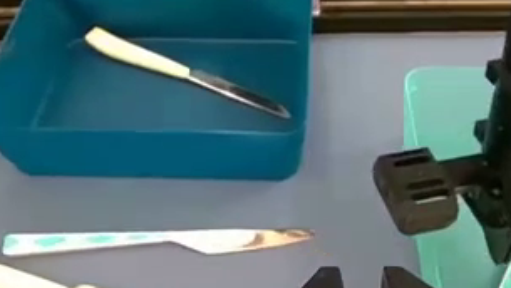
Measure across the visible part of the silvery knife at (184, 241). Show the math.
Real size ≈ 22.3 cm
Edge pixels: (4, 243), (298, 241)
Size in the image = √((298 - 4)² + (243 - 241)²) = 294 px
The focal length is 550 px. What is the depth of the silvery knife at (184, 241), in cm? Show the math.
Depth = focal length · real size / size in the image = 550 · 22.3 / 294 = 41.7 cm
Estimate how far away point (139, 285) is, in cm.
39.1
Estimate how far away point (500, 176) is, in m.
0.306
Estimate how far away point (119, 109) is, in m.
0.489
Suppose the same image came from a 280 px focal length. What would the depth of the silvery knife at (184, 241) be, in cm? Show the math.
Depth = focal length · real size / size in the image = 280 · 22.3 / 294 = 21.2 cm
